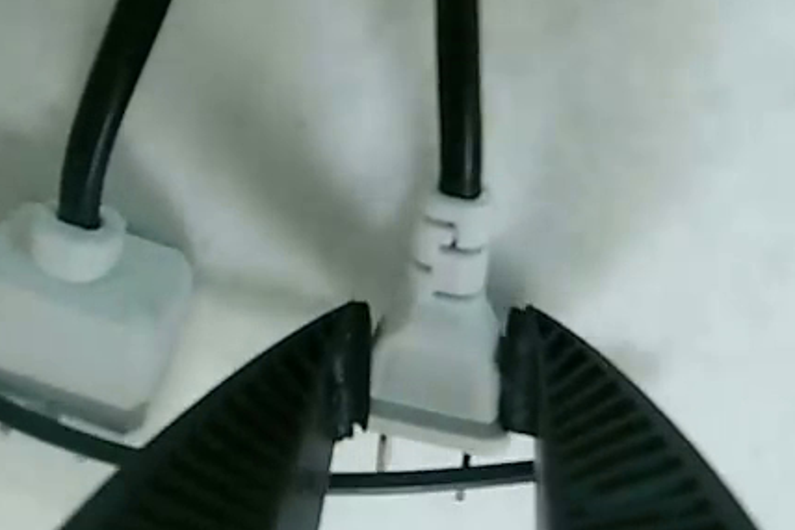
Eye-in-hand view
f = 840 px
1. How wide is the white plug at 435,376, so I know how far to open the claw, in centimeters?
1.6 cm
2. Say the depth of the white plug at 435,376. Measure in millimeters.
119 mm
